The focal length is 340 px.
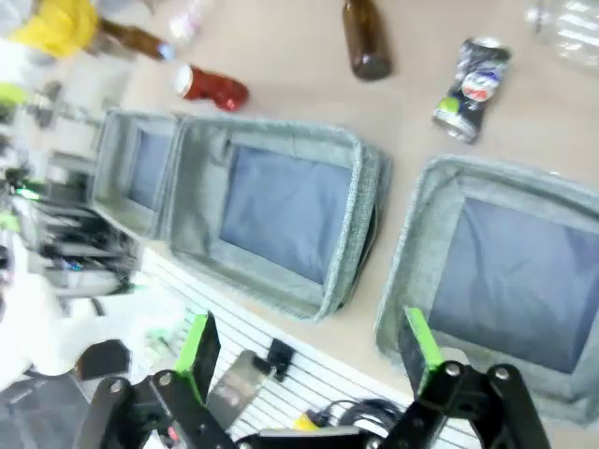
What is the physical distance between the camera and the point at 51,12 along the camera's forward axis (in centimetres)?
127.0

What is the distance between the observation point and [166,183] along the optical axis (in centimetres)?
52.5

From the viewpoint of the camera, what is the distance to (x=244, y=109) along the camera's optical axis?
0.547 meters

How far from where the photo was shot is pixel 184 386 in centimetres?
9.6

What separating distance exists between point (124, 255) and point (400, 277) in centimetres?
236.2

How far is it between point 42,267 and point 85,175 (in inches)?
29.27

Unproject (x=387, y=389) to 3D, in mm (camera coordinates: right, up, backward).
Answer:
(154, -274, -530)

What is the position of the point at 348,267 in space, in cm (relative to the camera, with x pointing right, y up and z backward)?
(5.5, -3.9, -37.5)

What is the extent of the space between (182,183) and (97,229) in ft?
7.022

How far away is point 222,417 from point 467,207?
1.721 ft

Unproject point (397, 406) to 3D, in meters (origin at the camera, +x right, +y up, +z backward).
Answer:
(0.170, -0.304, -0.517)

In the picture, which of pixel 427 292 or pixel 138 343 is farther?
pixel 138 343

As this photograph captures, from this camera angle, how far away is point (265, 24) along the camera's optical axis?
0.533 metres

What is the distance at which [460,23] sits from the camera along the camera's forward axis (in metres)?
0.361

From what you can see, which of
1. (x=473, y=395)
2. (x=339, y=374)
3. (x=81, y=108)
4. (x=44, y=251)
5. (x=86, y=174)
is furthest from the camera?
(x=86, y=174)

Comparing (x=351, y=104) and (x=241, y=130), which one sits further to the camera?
(x=241, y=130)

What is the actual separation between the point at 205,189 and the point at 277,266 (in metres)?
0.178

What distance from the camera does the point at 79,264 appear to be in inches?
84.30

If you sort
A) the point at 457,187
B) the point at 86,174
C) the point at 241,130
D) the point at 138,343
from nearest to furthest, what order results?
the point at 457,187
the point at 241,130
the point at 138,343
the point at 86,174

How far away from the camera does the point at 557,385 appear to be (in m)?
0.273

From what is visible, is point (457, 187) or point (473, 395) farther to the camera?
point (457, 187)

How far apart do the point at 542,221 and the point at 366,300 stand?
0.790ft

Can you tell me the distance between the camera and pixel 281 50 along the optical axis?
1.680 feet
